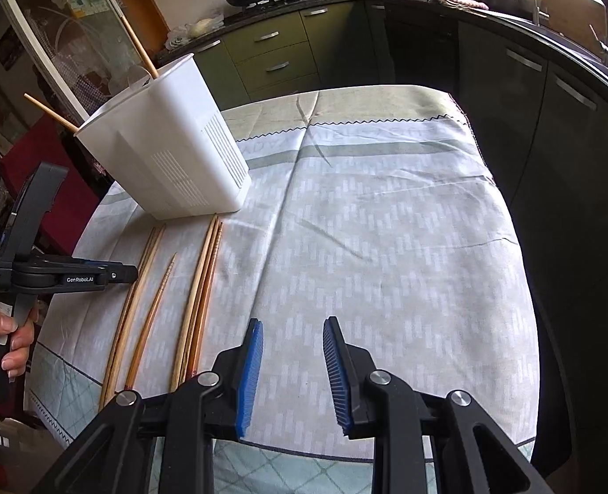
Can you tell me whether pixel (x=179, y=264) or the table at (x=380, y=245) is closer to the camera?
The table at (x=380, y=245).
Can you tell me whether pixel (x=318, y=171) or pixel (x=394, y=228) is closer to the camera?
Pixel (x=394, y=228).
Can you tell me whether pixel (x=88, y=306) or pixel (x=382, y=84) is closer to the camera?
Pixel (x=88, y=306).
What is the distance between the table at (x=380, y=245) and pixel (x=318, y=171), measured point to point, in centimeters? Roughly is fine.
11 cm.
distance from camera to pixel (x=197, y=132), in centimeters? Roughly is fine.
20 cm.
